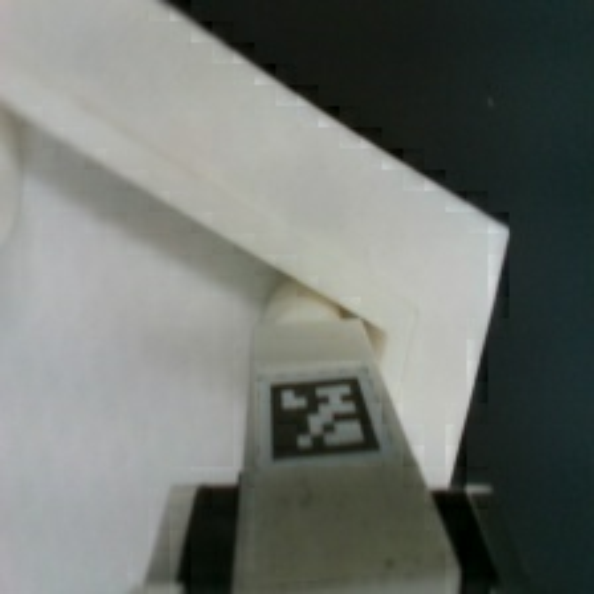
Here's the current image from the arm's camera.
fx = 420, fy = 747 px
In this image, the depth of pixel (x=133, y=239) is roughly 0.140 meters.
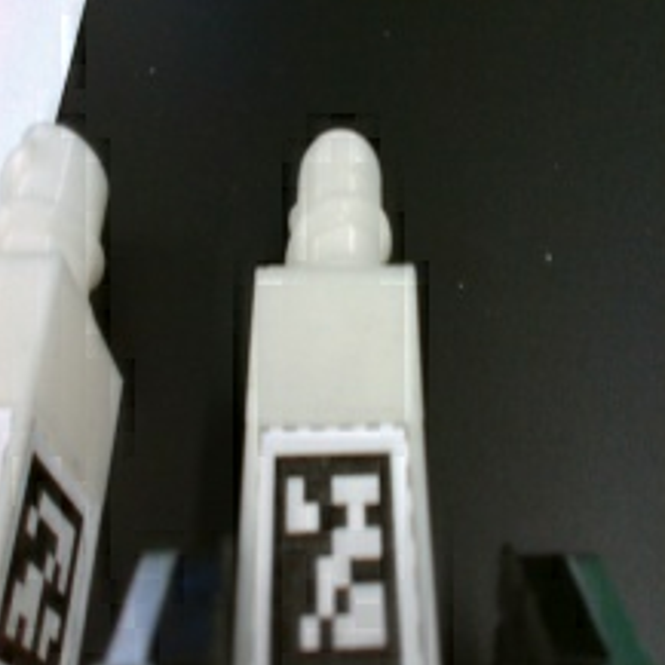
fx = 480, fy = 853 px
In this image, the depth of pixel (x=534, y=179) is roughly 0.136 meters.
